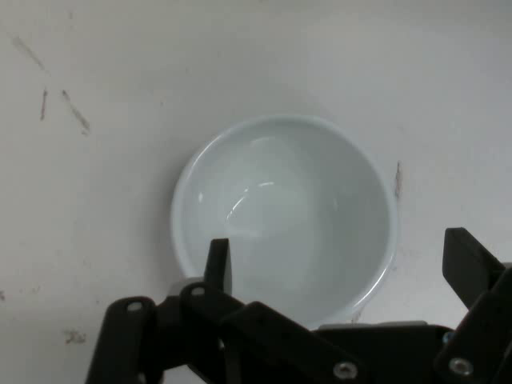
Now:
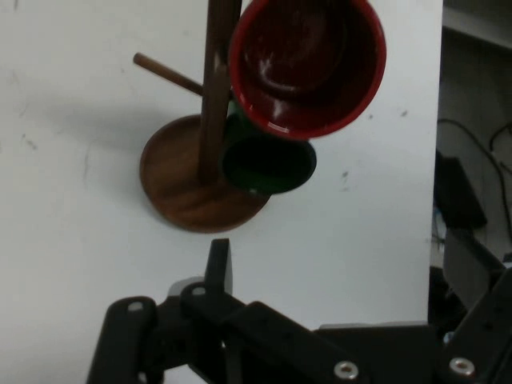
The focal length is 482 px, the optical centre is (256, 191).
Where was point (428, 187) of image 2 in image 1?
out of view
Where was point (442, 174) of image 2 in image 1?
out of view
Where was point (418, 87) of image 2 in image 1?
out of view
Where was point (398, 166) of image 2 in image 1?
out of view
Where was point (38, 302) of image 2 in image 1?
[122, 32]
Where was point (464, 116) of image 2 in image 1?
out of view
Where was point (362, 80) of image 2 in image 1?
out of view
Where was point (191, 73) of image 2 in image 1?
out of view
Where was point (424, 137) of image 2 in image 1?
out of view
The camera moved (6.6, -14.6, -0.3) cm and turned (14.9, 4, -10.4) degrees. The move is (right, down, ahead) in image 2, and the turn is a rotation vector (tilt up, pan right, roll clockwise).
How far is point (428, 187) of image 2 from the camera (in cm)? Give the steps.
In image 1: out of view, so can't triangulate
Estimated depth ≈ 57.5 cm
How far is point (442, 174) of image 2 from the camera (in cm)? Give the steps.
In image 1: out of view, so can't triangulate
Estimated depth ≈ 123.7 cm
